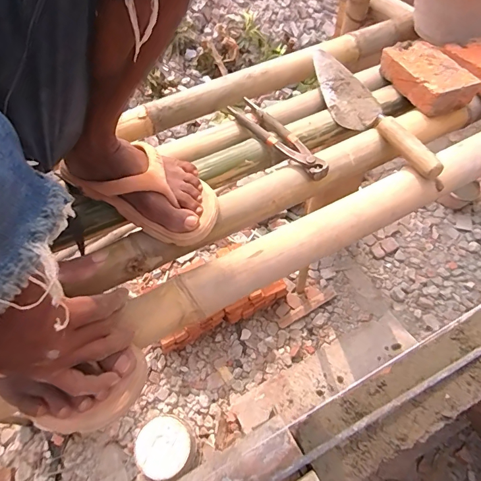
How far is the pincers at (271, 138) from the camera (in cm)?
61.3
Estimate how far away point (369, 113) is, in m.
0.599
